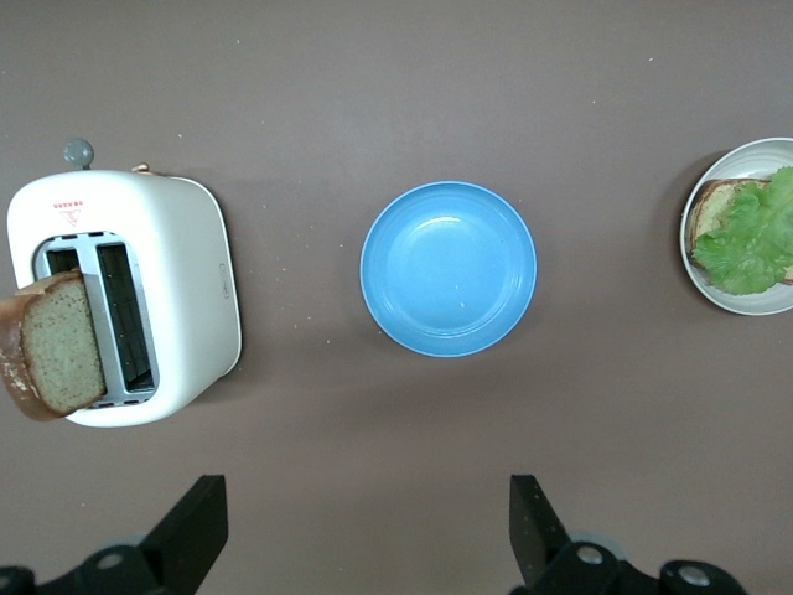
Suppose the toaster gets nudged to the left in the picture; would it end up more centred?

no

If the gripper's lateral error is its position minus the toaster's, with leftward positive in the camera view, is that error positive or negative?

negative

